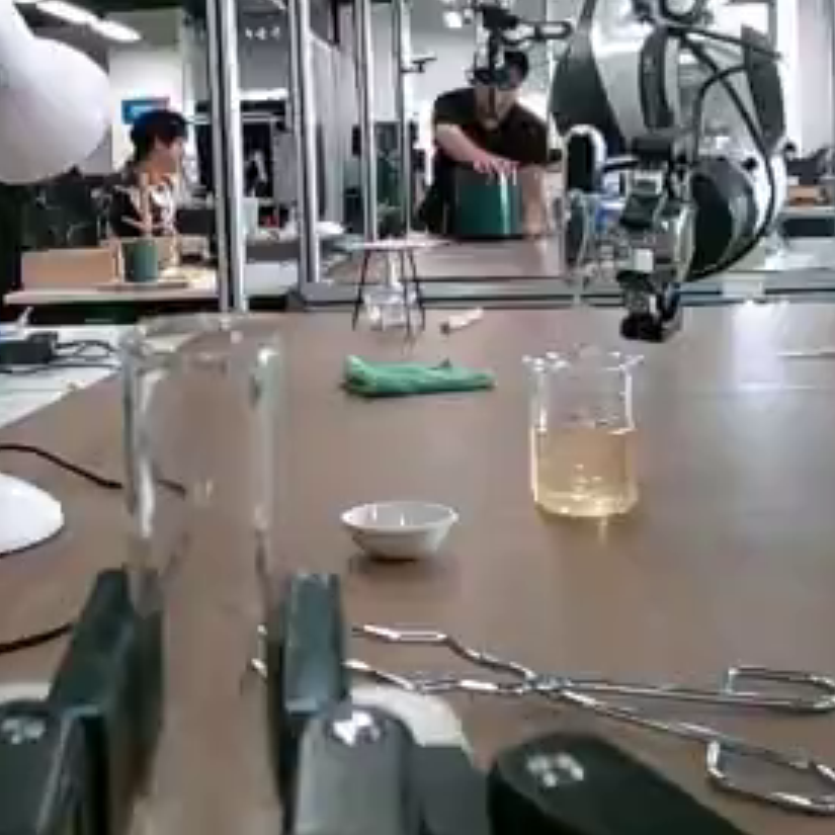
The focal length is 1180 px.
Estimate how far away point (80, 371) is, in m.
1.523
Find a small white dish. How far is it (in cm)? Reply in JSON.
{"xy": [390, 529], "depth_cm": 66.9}
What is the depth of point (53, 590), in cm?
66.2
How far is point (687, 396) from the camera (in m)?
1.149
